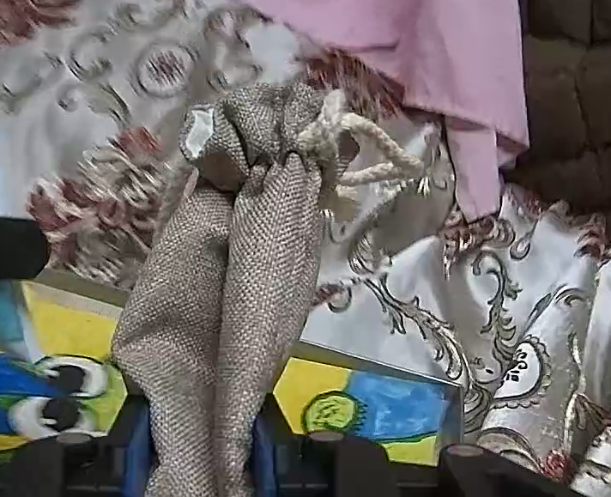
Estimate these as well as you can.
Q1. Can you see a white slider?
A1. no

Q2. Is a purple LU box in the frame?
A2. no

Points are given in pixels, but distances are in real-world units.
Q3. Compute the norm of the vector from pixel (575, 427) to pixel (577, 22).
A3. ~459 mm

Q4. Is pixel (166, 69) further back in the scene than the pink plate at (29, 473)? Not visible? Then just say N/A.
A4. N/A

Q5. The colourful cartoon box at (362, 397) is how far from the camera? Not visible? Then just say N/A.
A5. ~421 mm

